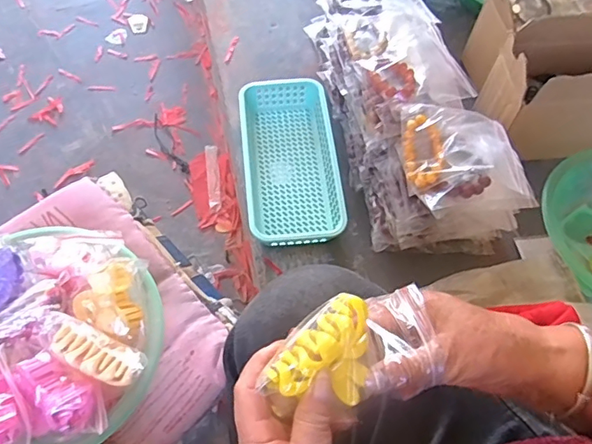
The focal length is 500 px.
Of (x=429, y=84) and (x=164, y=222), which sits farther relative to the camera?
(x=164, y=222)

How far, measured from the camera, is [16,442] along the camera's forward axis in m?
0.416

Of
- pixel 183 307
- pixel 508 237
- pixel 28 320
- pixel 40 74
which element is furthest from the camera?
pixel 40 74

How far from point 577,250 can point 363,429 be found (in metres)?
0.440

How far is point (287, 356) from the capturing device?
13.08 inches

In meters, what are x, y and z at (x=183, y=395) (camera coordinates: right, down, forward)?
(-0.112, 0.174, 0.504)

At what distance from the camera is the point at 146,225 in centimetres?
62.5

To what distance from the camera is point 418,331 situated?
1.090 feet

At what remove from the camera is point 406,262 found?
679 millimetres

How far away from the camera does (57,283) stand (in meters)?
0.491

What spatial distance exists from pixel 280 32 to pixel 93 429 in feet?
2.280

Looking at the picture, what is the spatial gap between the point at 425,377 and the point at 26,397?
34.4 centimetres

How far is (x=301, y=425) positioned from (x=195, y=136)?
2.561 feet

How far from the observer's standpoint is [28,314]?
1.565ft

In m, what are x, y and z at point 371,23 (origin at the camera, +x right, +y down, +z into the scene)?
(0.104, -0.274, 0.691)

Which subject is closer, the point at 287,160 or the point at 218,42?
the point at 287,160

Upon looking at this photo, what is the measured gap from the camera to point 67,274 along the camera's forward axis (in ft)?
1.653

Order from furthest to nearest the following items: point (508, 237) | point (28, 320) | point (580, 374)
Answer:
point (508, 237) > point (28, 320) > point (580, 374)

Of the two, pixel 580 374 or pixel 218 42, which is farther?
pixel 218 42

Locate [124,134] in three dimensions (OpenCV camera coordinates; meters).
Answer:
(-0.341, -0.174, 0.991)

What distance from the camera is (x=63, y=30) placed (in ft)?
3.682

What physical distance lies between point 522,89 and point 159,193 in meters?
0.632

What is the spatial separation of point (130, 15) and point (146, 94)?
0.804 ft
